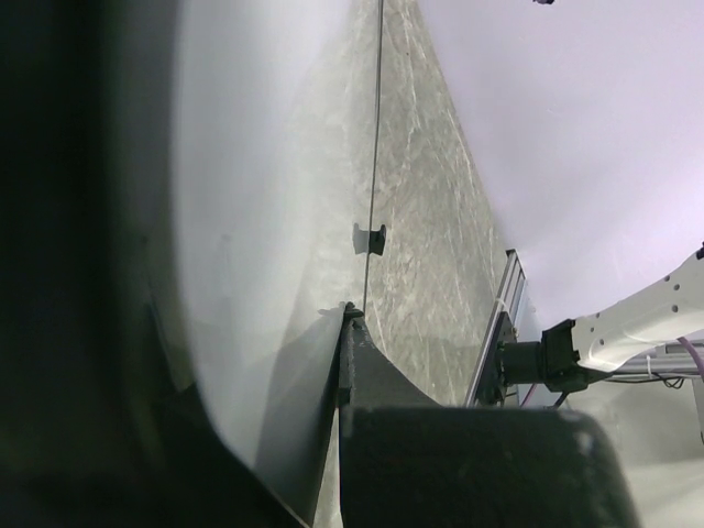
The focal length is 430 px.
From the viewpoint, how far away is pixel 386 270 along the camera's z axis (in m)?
0.448

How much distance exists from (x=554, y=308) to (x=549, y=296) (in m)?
0.031

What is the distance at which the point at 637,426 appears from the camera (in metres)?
1.053

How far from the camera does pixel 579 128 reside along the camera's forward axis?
710mm

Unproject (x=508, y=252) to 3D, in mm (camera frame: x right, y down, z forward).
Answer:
(321, -29, 872)

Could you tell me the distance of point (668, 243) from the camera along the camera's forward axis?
2.437 feet

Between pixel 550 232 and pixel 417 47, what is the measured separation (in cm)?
43.0

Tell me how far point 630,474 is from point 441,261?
0.999 meters

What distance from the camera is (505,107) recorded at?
0.742 meters

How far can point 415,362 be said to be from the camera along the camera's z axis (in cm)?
46.3

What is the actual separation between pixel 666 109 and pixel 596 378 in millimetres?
425

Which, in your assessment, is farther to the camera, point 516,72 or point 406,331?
point 516,72

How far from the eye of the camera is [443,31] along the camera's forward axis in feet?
2.373

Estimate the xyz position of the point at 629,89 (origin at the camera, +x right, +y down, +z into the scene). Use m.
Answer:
(0.429, -0.272, 0.654)

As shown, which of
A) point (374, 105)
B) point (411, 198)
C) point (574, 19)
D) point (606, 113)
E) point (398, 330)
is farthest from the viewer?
point (606, 113)

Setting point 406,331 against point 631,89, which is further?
point 631,89

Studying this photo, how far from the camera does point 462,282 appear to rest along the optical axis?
615 millimetres

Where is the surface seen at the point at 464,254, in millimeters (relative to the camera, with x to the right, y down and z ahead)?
(171, -18, 643)

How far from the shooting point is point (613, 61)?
2.114ft

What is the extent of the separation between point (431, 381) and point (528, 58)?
545mm

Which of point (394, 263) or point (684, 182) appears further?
point (684, 182)

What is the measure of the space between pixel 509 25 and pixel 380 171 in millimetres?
412

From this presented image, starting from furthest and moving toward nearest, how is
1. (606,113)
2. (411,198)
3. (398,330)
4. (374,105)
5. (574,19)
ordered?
(606,113) → (574,19) → (411,198) → (374,105) → (398,330)
